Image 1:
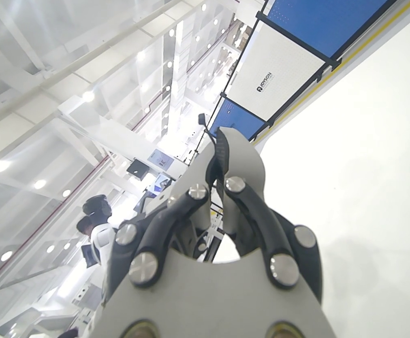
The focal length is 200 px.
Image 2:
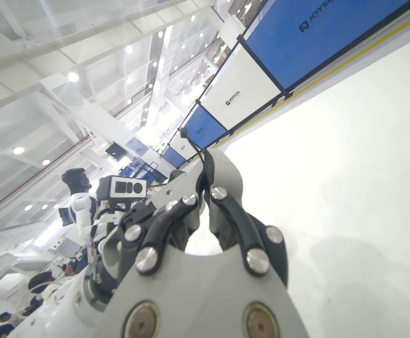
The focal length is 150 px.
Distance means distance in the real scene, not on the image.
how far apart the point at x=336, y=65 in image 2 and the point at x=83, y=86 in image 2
23.5 ft
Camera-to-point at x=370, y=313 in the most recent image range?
0.4 ft
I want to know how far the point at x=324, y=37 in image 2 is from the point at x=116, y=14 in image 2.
22.6 ft
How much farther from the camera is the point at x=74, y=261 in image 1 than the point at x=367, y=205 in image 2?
27.5 ft
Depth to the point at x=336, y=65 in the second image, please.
5.2 ft
